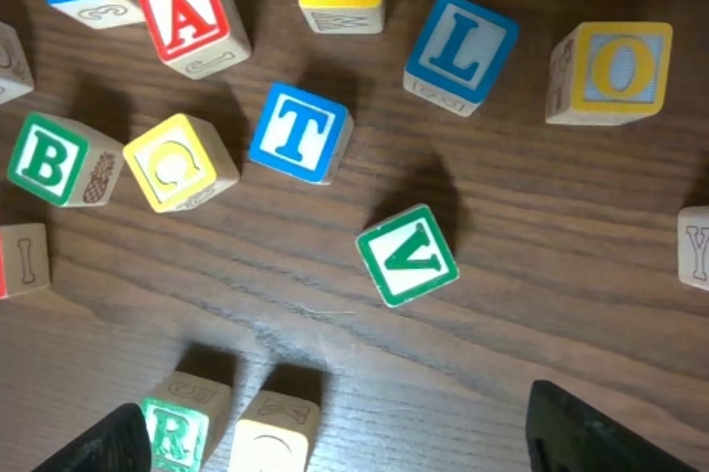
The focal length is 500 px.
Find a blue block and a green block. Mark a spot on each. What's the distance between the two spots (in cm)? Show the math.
Blue block: pixel (304, 127), depth: about 18.2 cm
Green block: pixel (404, 246), depth: about 18.2 cm
Gap across the image: about 5.7 cm
Depth gap = 18.2 - 18.2 = 0.0 cm
Total distance = sqrt(gap across the image^2 + depth gap^2) = sqrt(5.7^2 + 0.0^2) = 5.7 cm
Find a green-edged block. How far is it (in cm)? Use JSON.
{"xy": [176, 422], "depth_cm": 20.5}
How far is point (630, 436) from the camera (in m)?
0.071
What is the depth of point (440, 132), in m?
0.204
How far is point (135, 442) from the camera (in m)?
0.090
